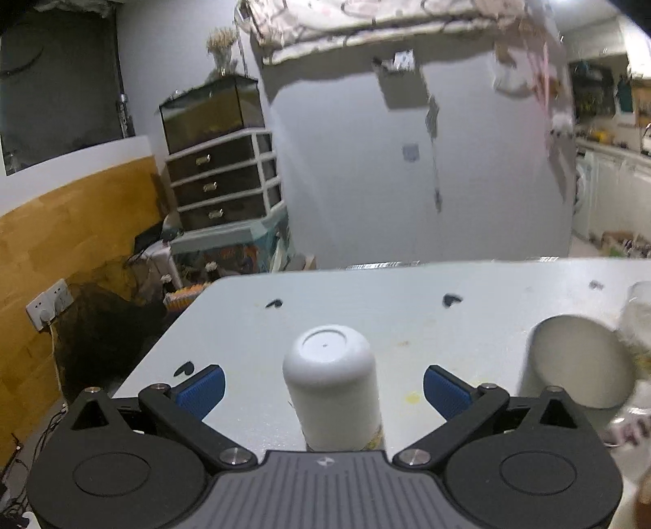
Could you figure out which of the point at [432, 209] and the point at [445, 447] is farther away? Reply in plain English. Answer: From the camera's viewpoint, the farther of the point at [432, 209] and the point at [445, 447] is the point at [432, 209].
Depth of the point at [380, 230] from the viewer? Answer in mm. Reply in plain English. Answer: The camera depth at the point at [380, 230] is 1075 mm.
Calculate the distance from the point at [295, 288] to the point at [432, 209]. Answer in mm. Reply in plain English. Answer: The point at [295, 288] and the point at [432, 209] sit about 735 mm from each other.
What distance is the point at [295, 288] from the camera at? Answer in mm. Reply in plain English. Answer: The camera depth at the point at [295, 288] is 485 mm.
What's the camera depth reading for the point at [260, 97]? Answer in mm. Reply in plain English. Answer: The point at [260, 97] sits 892 mm from the camera.
Any idea how far the point at [260, 97] is from the point at [445, 447]? Answer in mm. Reply in plain English. Answer: The distance from the point at [260, 97] to the point at [445, 447] is 1142 mm.
Find the distance between the point at [188, 221] and the point at [127, 249]. Answer in mm. Reply in plain English. Answer: The point at [188, 221] and the point at [127, 249] are 278 mm apart.
Quick one: depth of the point at [188, 221]? Answer in mm. Reply in plain English. Answer: The point at [188, 221] has a depth from the camera of 952 mm.
